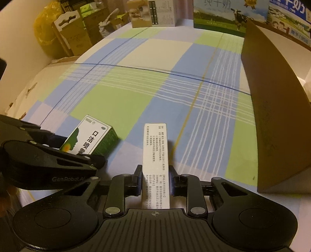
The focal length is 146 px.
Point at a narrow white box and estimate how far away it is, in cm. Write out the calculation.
Position in the image: (155, 155)
Edges: (142, 165), (168, 165)
Span in the image = 168 - 142 = 26 px
True span ~ 2.3 cm
Depth = focal length * true span / span in the image = 146 * 2.3 / 26 = 12.9 cm
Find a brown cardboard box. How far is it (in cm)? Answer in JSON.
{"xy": [272, 116], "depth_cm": 13.6}
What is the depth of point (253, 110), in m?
0.21
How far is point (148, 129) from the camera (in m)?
0.15
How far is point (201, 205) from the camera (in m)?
0.06
